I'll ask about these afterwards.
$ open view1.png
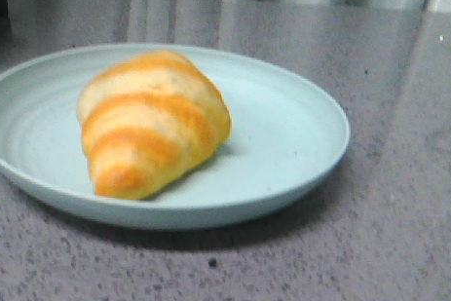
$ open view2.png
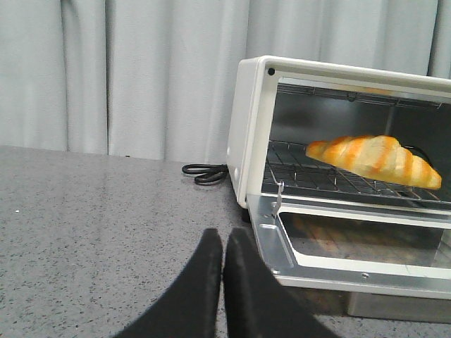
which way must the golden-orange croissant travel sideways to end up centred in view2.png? Left.
